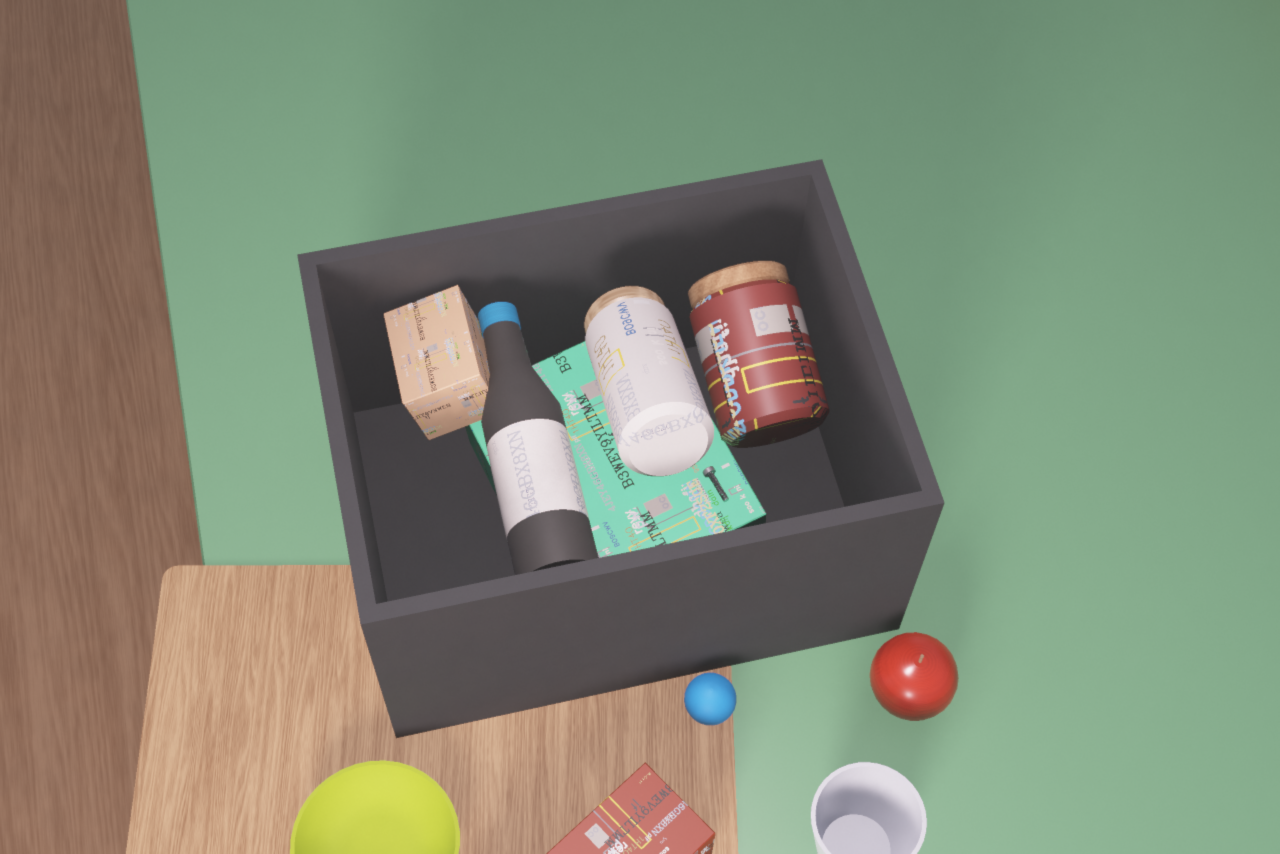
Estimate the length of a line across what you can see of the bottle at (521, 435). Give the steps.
True size ≈ 5.8 cm
Edges: (486, 443), (565, 426)
Size in pixels = √((565 − 486)² + (443 − 426)²) = 81 px
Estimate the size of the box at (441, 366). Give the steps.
True size ≈ 10.3 cm
Edges: (423, 298), (458, 428)
Size in pixels = √((458 − 423)² + (428 − 298)²) = 135 px
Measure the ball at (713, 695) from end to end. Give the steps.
True size ≈ 3.8 cm
Edges: (692, 717), (728, 681)
Size in pixels = √((728 − 692)² + (717 − 681)²) = 51 px
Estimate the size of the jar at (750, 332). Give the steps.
True size ≈ 13.5 cm
Edges: (733, 266), (779, 441)
Size in pixels = √((779 − 733)² + (441 − 266)²) = 181 px
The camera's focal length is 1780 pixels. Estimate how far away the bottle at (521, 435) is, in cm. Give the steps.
Depth = focal length × true size ÷ size in pixels = 1780 × 5.8 ÷ 81 = 127.5 cm
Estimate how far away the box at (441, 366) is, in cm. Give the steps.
Depth = focal length × true size ÷ size in pixels = 1780 × 10.3 ÷ 135 = 135.8 cm
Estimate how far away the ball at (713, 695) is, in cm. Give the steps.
Depth = focal length × true size ÷ size in pixels = 1780 × 3.8 ÷ 51 = 132.6 cm
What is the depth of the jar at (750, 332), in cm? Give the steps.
Depth = focal length × true size ÷ size in pixels = 1780 × 13.5 ÷ 181 = 132.8 cm
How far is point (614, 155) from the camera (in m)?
1.627
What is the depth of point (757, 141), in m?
1.637
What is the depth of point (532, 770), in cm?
133.9
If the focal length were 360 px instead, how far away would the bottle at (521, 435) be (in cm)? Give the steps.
Depth = focal length × true size ÷ size in pixels = 360 × 5.8 ÷ 81 = 25.8 cm
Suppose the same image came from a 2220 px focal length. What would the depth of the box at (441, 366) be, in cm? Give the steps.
Depth = focal length × true size ÷ size in pixels = 2220 × 10.3 ÷ 135 = 169.4 cm
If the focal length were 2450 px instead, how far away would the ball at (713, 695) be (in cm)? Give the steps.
Depth = focal length × true size ÷ size in pixels = 2450 × 3.8 ÷ 51 = 182.5 cm
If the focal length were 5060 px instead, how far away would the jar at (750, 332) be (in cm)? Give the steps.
Depth = focal length × true size ÷ size in pixels = 5060 × 13.5 ÷ 181 = 377.4 cm
